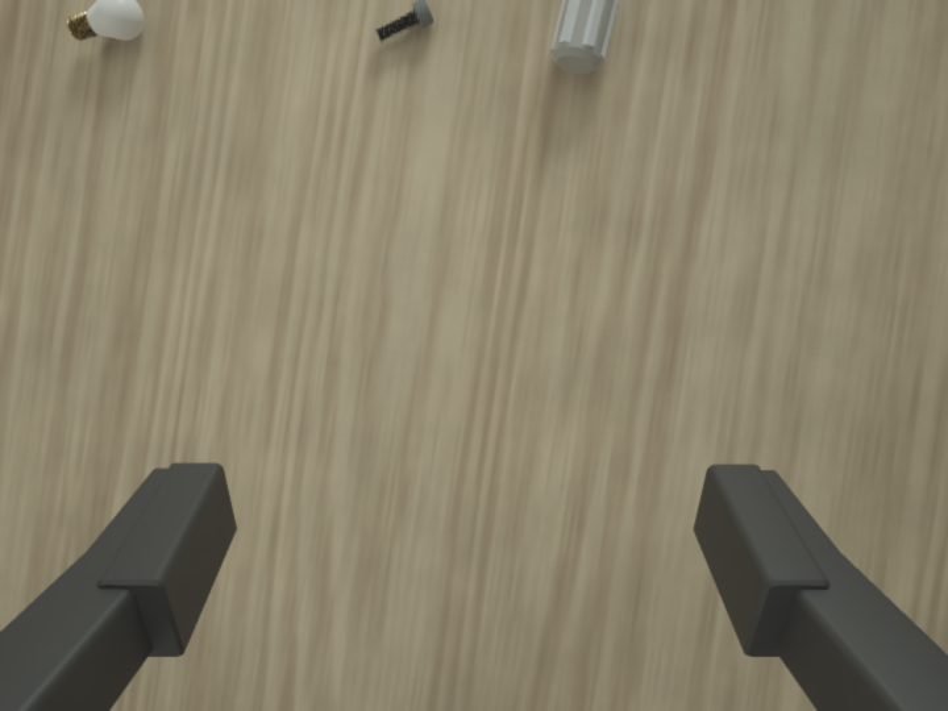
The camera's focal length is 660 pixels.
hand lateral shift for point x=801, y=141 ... 16.4 centimetres to the right
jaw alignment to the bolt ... 3.0 centimetres to the left, then 6.1 centimetres up
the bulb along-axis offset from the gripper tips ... 29.0 centimetres
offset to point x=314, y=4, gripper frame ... 8.0 centimetres to the left, then 6.7 centimetres up, then 30.7 centimetres forward
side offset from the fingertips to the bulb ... 18.1 centimetres to the left
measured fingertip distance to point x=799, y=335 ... 26.9 centimetres
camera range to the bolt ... 33.3 centimetres
